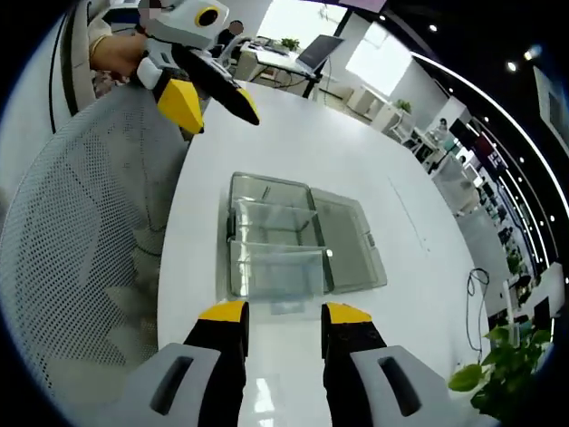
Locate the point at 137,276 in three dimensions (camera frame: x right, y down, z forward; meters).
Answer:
(-0.168, 0.070, 0.162)

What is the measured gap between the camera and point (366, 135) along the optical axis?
2.469 ft

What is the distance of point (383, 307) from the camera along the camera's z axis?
0.262 m

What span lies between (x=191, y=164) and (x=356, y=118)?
14.380 ft

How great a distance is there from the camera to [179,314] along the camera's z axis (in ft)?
0.536

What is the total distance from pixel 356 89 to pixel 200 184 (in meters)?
5.162

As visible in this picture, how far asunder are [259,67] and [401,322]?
2320mm

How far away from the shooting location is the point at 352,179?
0.448m

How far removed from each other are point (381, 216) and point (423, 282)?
194mm

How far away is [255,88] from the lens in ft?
2.030

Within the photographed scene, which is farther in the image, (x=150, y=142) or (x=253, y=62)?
(x=253, y=62)

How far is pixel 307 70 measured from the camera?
716 millimetres

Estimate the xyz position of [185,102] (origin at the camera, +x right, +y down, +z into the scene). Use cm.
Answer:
(-6.1, -6.9, 9.3)

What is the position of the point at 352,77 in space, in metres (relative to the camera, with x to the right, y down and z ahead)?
(1.703, -3.478, 3.761)

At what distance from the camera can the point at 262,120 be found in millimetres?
466

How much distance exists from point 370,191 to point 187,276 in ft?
1.441

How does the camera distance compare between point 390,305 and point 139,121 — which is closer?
point 139,121

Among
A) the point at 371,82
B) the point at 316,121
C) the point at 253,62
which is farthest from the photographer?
the point at 371,82

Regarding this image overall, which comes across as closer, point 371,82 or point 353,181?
point 353,181

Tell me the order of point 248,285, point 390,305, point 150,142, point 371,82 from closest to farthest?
point 248,285 < point 150,142 < point 390,305 < point 371,82

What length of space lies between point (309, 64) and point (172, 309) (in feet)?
3.372

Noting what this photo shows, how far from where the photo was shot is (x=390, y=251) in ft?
1.149

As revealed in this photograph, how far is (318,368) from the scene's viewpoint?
0.176 m
